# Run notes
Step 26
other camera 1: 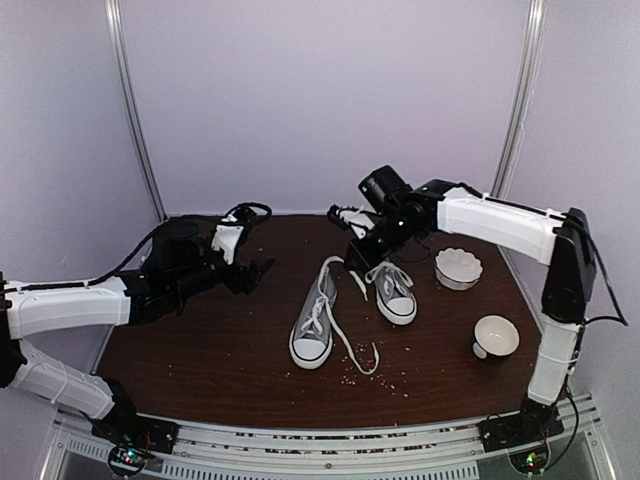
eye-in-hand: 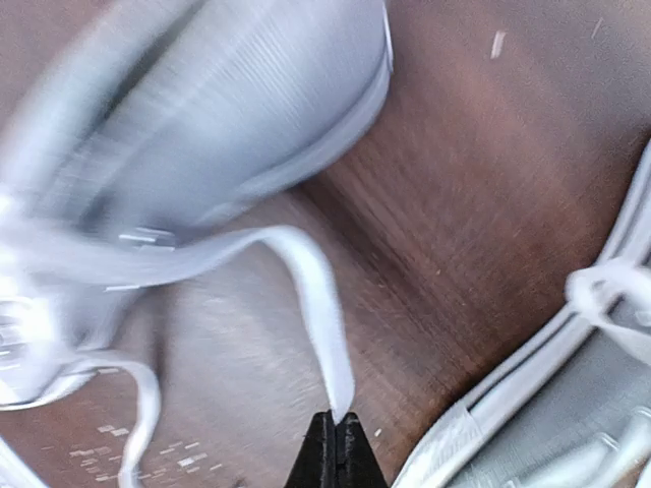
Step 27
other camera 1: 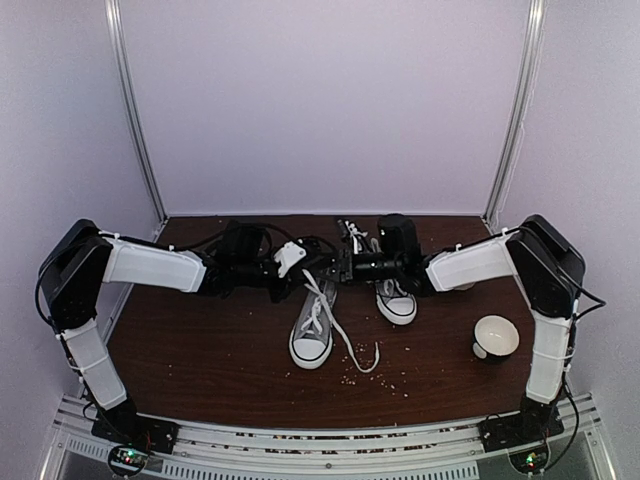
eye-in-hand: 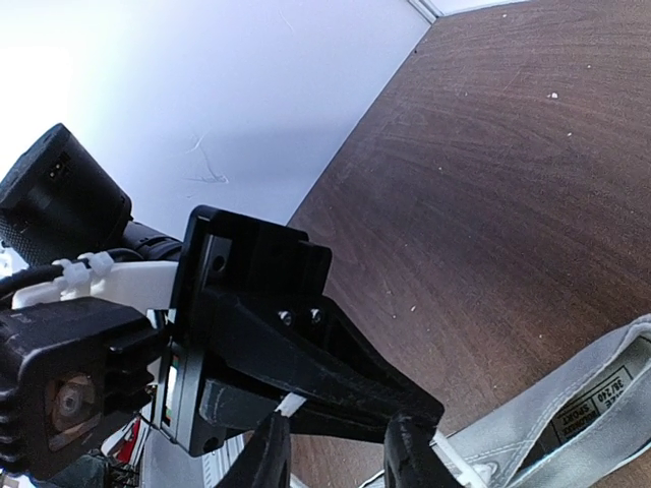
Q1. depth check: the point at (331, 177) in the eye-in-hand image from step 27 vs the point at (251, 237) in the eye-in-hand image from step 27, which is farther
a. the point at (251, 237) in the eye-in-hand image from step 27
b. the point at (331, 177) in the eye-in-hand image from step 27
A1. b. the point at (331, 177) in the eye-in-hand image from step 27

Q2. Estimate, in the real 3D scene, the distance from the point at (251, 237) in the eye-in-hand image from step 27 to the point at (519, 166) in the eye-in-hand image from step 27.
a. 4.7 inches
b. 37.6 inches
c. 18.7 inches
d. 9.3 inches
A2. d. 9.3 inches

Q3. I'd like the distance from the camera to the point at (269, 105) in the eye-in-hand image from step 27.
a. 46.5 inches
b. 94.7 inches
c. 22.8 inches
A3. c. 22.8 inches

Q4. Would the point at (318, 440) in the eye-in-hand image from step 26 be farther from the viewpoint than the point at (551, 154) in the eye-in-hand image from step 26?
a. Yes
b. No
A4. b. No

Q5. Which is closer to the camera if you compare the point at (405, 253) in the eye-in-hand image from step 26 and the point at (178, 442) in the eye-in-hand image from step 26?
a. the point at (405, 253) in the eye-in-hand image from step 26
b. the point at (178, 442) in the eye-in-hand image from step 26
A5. a. the point at (405, 253) in the eye-in-hand image from step 26

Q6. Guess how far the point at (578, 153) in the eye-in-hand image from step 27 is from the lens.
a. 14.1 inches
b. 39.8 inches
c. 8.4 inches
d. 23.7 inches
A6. c. 8.4 inches

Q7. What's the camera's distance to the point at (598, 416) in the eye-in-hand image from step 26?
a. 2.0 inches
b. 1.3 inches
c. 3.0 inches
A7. c. 3.0 inches

